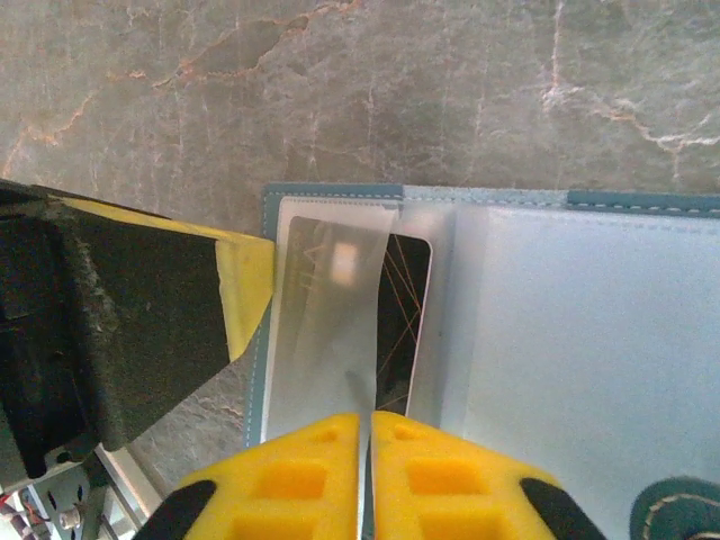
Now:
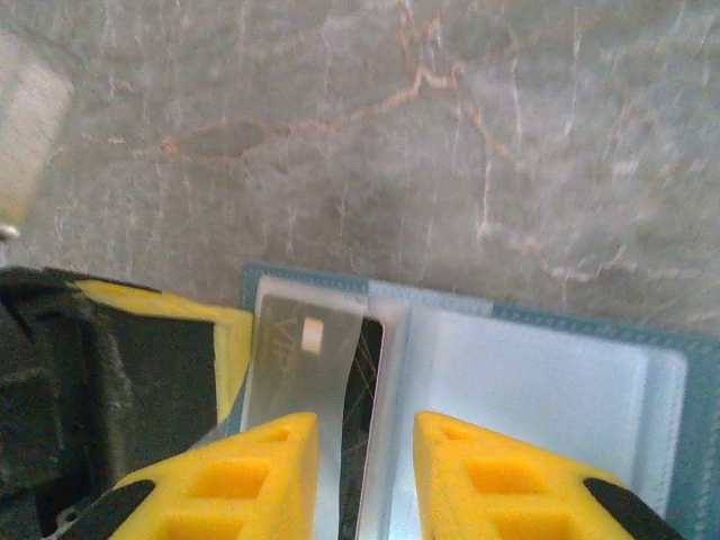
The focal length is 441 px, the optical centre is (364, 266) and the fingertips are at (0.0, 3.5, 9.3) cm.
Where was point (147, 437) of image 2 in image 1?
[140, 368]
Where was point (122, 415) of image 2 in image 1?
[105, 341]
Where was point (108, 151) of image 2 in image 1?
[131, 88]
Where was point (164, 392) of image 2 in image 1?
[158, 317]
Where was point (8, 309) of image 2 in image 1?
out of view
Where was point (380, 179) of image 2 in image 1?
[415, 57]
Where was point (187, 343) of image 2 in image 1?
[183, 260]
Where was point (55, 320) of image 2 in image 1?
[15, 221]
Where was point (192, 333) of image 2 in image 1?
[189, 249]
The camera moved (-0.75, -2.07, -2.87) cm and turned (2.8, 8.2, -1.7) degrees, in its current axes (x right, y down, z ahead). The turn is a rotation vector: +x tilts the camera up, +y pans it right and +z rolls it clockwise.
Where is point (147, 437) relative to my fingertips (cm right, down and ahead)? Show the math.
Match in image 1: (140, 368)
Lens distortion: small
Corrected for the turn = (140, 368) rotated by (-2.8, -8.2, 1.7) degrees = (46, 393)
Disparity in x = 46 - 147 = -101 px
Pixels from centre = 46 - 364 = -318 px
Depth = (focal length × move right - pixels from centre × move ahead) / disparity = (441 × (-0.75) - (-318) × (-2.87)) / (-101) = (-330.75 - 912.66) / (-101) = -1243.41 / (-101) = 12.3 cm
Right of the camera = (x - centre x) × depth / focal length = (147 - 364) × 12.3 / 441 = -6.1 cm
Down from the camera = (y - centre y) × depth / focal length = (437 - 266) × 12.3 / 441 = 4.8 cm
Offset = (right, down, depth) - fingertips = (-6.1, 4.8, 12.3) - (0.0, 3.5, 9.3) = (-6.1, 1.3, 3.0) cm
Between the fingers? no
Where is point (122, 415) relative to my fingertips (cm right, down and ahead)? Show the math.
Match in image 1: (105, 341)
Lens distortion: small
Corrected for the turn = (105, 341) rotated by (-2.8, -8.2, 1.7) degrees = (6, 363)
Disparity in x = 6 - 122 = -116 px
Pixels from centre = 6 - 364 = -358 px
Depth = (focal length × move right - pixels from centre × move ahead) / disparity = (441 × (-0.75) - (-358) × (-2.87)) / (-116) = (-330.75 - 1027.46) / (-116) = -1358.21 / (-116) = 11.7 cm
Right of the camera = (x - centre x) × depth / focal length = (122 - 364) × 11.7 / 441 = -6.4 cm
Down from the camera = (y - centre y) × depth / focal length = (415 - 266) × 11.7 / 441 = 4.0 cm
Offset = (right, down, depth) - fingertips = (-6.4, 4.0, 11.7) - (0.0, 3.5, 9.3) = (-6.4, 0.5, 2.4) cm
Between the fingers? no
